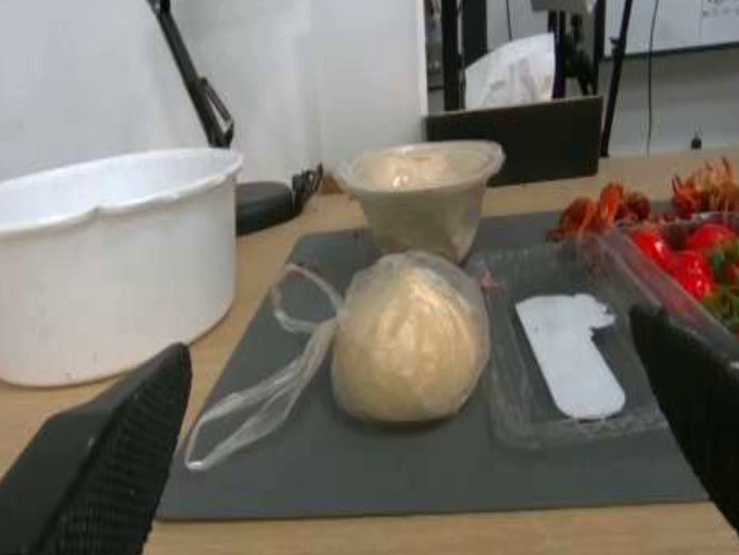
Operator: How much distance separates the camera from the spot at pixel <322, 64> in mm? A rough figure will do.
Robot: 758 millimetres
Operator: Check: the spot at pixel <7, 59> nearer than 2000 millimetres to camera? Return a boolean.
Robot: True
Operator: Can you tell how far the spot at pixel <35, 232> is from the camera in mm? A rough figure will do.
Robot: 312 millimetres
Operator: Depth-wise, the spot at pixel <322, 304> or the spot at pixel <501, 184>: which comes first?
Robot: The spot at pixel <322, 304>
